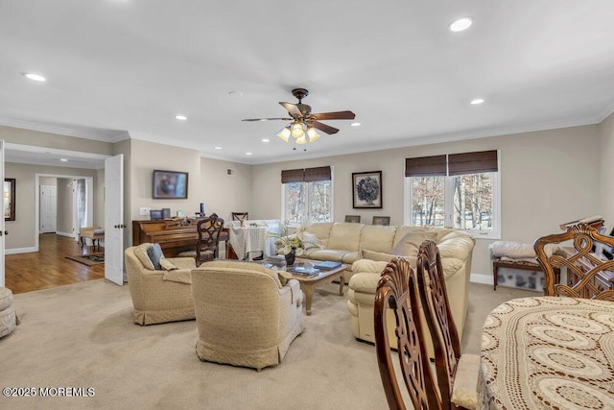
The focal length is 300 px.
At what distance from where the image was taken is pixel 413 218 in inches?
220

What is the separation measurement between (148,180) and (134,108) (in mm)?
1797

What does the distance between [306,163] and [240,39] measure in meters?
4.99

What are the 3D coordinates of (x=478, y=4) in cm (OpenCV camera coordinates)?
(102, -120, 177)

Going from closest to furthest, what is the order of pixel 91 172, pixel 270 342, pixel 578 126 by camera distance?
pixel 270 342 < pixel 578 126 < pixel 91 172

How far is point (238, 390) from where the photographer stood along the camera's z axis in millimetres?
2090

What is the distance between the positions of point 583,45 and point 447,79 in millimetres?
955

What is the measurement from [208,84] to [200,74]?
0.78ft

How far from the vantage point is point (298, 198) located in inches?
291

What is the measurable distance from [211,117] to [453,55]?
3023mm

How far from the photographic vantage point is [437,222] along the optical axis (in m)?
5.36

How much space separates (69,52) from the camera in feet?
7.73

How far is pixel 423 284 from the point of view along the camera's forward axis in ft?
3.67

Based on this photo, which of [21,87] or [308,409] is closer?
[308,409]

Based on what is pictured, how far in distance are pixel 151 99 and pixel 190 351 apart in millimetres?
2718

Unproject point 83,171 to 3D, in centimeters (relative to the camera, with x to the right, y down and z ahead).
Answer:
(-663, -100, 881)

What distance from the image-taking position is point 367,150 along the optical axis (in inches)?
241

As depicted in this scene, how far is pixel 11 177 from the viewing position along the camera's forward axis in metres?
7.74

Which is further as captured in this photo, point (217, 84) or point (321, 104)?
point (321, 104)

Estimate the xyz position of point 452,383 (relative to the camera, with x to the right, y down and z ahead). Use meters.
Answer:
(0.63, 0.78, 1.29)

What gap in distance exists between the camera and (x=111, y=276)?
16.1 ft

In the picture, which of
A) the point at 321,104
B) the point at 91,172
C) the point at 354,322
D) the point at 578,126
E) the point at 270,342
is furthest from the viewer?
the point at 91,172

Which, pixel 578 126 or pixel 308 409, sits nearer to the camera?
pixel 308 409
